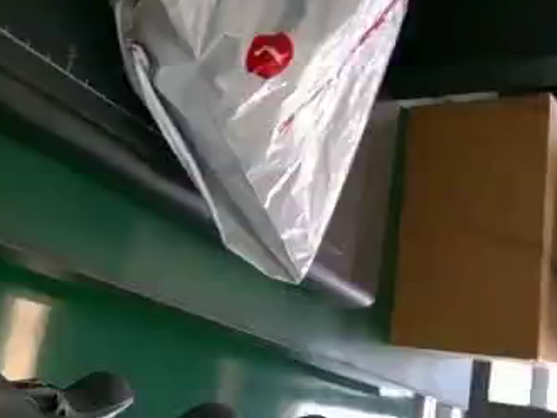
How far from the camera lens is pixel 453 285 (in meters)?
0.606

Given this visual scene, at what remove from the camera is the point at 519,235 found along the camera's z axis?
0.593 metres

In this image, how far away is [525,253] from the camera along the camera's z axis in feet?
1.931

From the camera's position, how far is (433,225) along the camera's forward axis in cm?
62.0

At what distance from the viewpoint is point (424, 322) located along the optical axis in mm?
610

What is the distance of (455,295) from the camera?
0.603 meters

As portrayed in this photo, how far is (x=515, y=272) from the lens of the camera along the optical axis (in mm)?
589

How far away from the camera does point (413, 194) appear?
629 mm

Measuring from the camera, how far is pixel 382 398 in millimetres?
701
